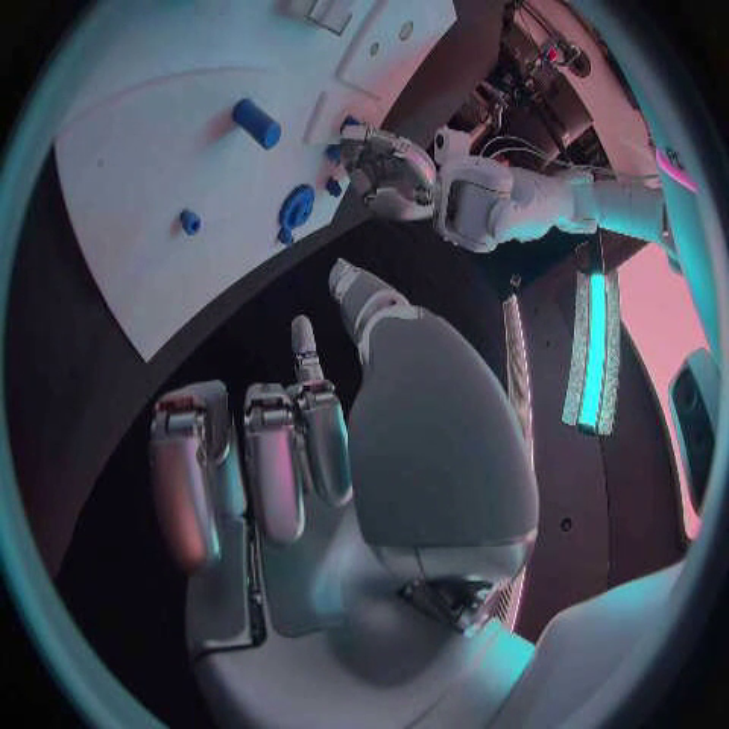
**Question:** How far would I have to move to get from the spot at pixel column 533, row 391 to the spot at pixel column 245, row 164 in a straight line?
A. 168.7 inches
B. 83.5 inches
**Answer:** B.

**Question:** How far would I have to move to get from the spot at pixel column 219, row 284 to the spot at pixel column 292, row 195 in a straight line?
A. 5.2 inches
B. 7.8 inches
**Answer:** A.

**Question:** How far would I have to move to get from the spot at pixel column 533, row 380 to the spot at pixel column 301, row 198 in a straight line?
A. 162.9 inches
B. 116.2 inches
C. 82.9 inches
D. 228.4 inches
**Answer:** C.

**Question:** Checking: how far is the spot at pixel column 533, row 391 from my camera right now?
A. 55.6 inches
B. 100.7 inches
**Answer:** A.

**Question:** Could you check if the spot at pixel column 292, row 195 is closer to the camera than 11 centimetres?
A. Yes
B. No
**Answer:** B.

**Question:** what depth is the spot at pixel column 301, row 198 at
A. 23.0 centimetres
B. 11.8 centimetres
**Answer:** A.

